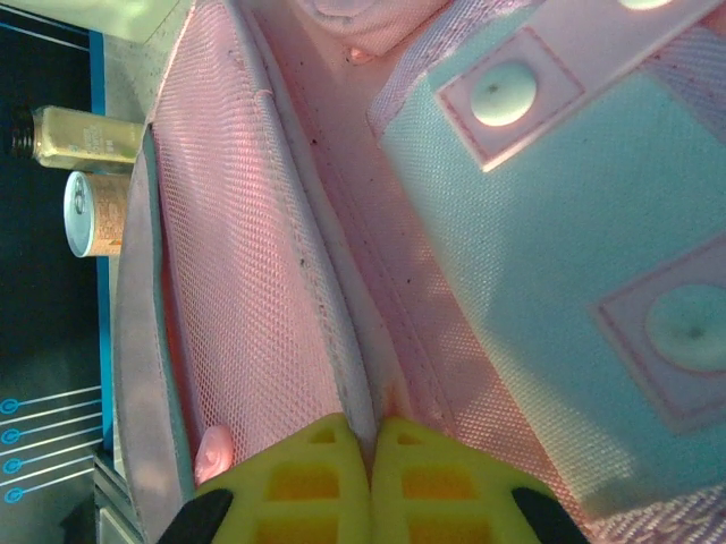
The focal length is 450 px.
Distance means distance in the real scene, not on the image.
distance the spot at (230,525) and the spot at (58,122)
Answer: Around 42.0 centimeters
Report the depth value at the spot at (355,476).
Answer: Around 6.6 centimeters
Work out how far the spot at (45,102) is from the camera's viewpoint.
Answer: Around 52.2 centimeters
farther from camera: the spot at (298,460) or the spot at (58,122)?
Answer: The spot at (58,122)
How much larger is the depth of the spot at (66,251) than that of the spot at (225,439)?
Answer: Around 41.5 centimeters
